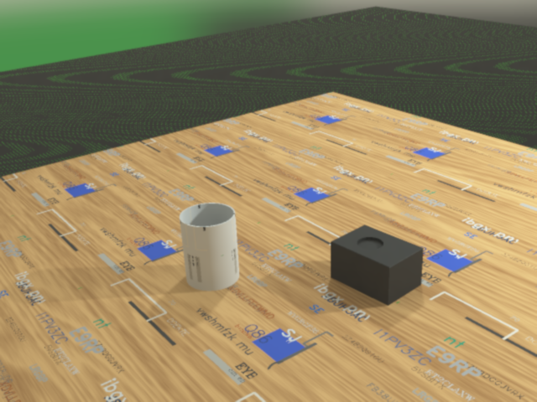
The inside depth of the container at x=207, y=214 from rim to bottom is 6 centimeters.
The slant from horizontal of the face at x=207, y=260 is 90 degrees.
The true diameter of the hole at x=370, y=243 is 2 centimeters.
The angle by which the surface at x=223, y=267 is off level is 90 degrees.
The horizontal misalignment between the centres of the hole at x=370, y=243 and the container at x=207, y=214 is 14 centimeters.
